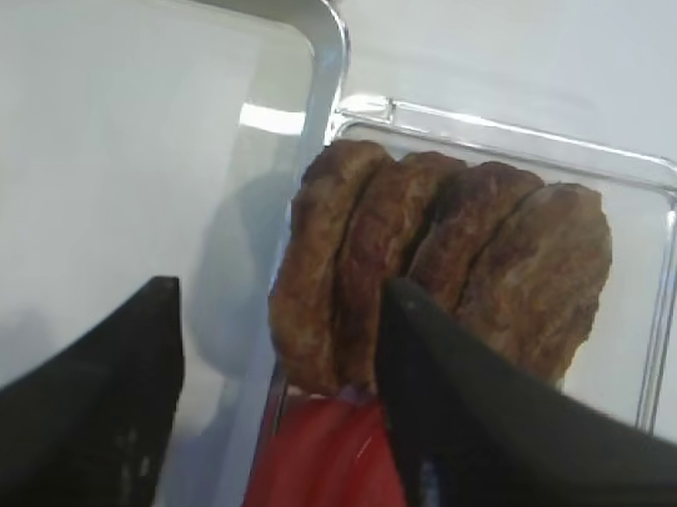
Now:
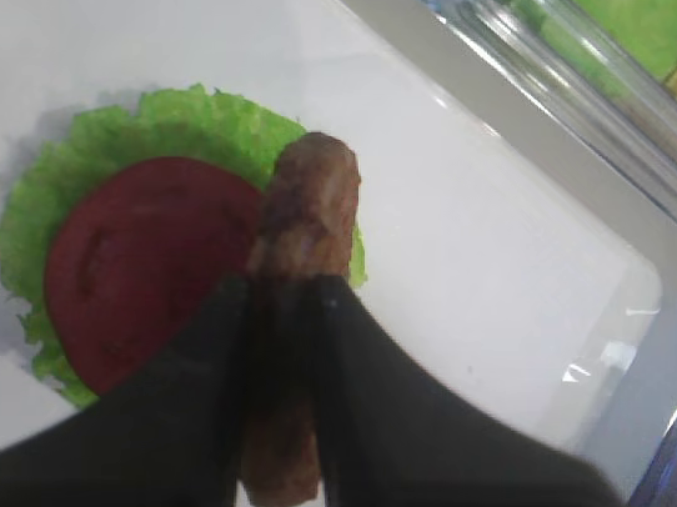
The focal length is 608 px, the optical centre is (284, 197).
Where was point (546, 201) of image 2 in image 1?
[141, 4]
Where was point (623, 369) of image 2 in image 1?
[296, 133]
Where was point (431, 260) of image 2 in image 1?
[36, 103]
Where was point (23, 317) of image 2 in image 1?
out of view
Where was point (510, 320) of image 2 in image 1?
[146, 129]
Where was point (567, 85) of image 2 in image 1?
out of view
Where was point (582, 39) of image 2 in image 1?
out of view
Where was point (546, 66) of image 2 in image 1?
out of view
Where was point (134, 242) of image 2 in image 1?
out of view
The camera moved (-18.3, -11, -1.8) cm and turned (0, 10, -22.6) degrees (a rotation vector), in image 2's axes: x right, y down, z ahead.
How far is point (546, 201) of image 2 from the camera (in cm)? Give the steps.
Same point in image 1: (141, 4)
Lens distortion: small
With the camera's turn undone = (141, 4) rotated by (0, -10, 22.6) degrees = (118, -68)
Shift in x = 118 - 546 = -428 px
Pixels from centre = 118 - 284 = -166 px
Depth = (focal length · move right - pixels from centre · move ahead) / shift = (608 · (-18.3) - (-166) · (-1.8)) / (-428) = (-11126.4 - 298.8) / (-428) = -11425.2 / (-428) = 26.7 cm
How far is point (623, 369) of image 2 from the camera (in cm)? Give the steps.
Same point in image 1: (296, 133)
Lens distortion: small
With the camera's turn undone = (296, 133) rotated by (0, -10, 22.6) degrees = (216, 121)
Shift in x = 216 - 623 = -407 px
Pixels from centre = 216 - 284 = -68 px
Depth = (focal length · move right - pixels from centre · move ahead) / shift = (608 · (-18.3) - (-68) · (-1.8)) / (-407) = (-11126.4 - 122.4) / (-407) = -11248.8 / (-407) = 27.6 cm
